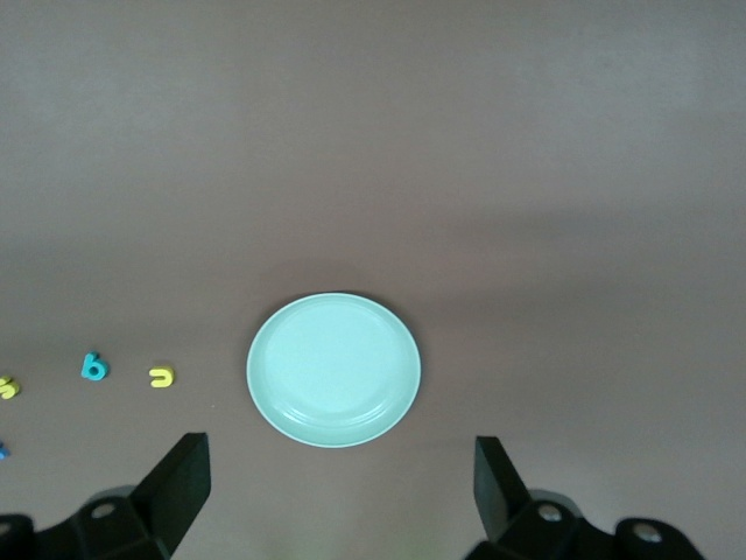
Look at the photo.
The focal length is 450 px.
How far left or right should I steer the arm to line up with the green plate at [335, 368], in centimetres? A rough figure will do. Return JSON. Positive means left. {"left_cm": 3}
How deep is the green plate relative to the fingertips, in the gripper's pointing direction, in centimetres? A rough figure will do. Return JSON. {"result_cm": 37}
